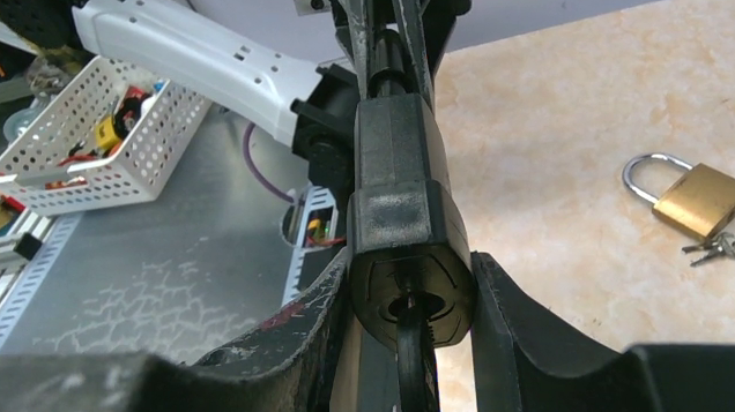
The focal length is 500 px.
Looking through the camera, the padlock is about 16.1 inches away.
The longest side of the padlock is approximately 4.1 inches.
